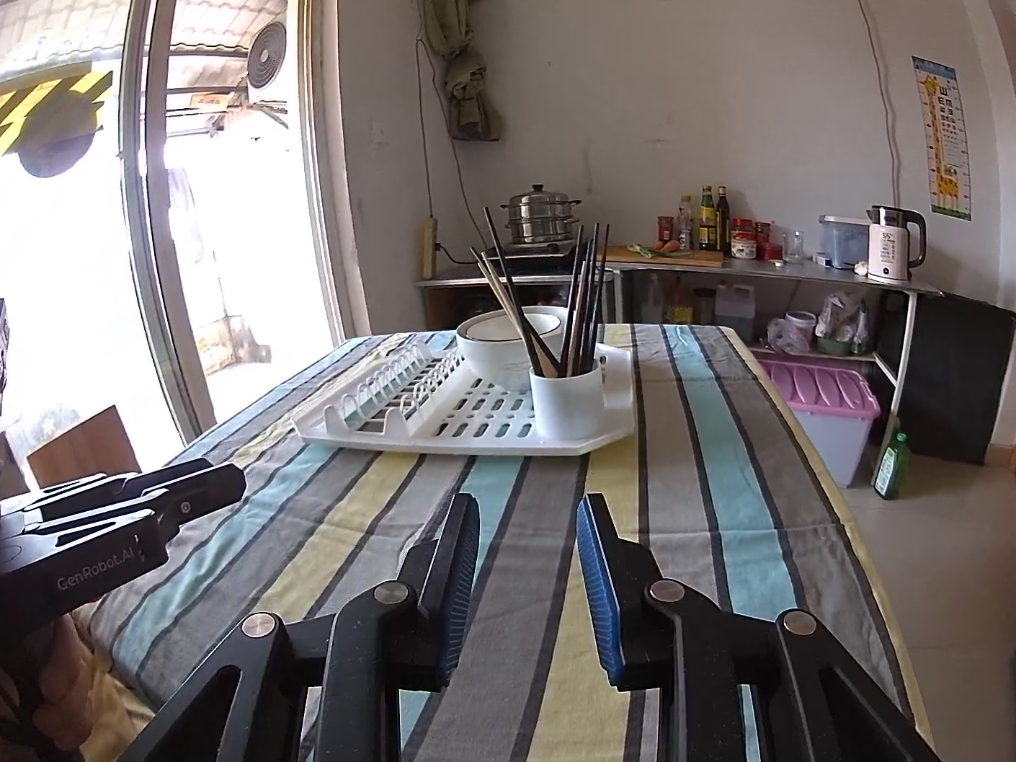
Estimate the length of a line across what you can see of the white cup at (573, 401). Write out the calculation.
Real size: about 6.5 cm
Endpoints: (533, 405), (604, 398)
Apparent size = sqrt((604 - 533)^2 + (405 - 398)^2) = 71 px
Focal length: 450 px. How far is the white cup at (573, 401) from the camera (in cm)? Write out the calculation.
Depth = focal length * real size / apparent size = 450 * 6.5 / 71 = 41.2 cm
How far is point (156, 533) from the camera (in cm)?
10.5
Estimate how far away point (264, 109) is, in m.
1.80
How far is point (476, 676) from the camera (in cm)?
20.2
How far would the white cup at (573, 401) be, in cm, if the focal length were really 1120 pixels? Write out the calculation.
Depth = focal length * real size / apparent size = 1120 * 6.5 / 71 = 102.5 cm
